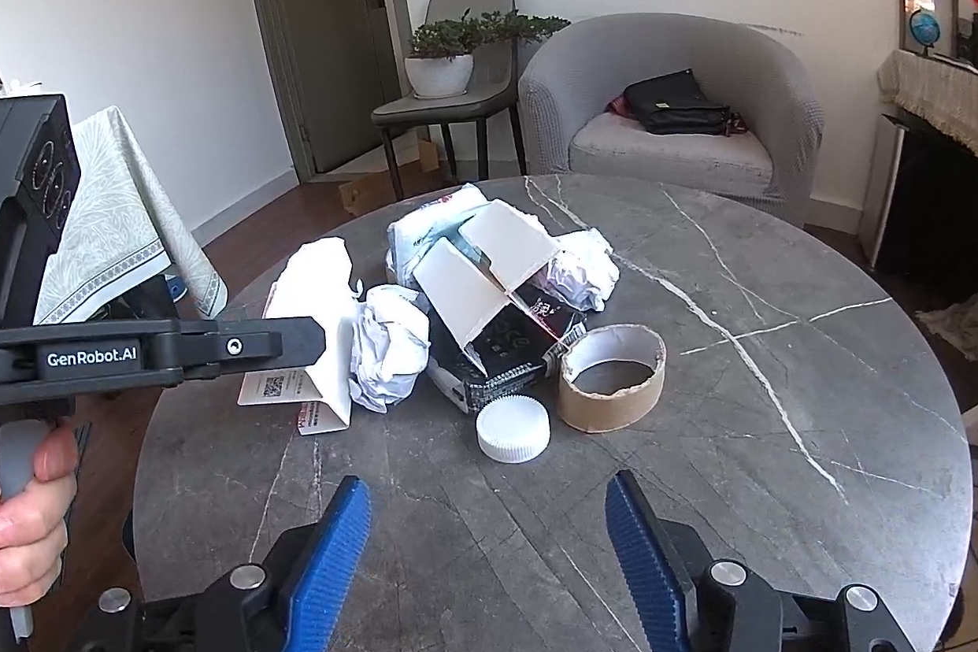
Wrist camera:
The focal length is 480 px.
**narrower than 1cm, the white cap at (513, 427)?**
No

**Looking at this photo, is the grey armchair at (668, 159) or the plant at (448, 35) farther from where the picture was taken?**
plant

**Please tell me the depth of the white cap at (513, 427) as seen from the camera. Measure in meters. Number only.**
0.196

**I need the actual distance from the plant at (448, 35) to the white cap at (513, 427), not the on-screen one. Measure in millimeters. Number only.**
1328

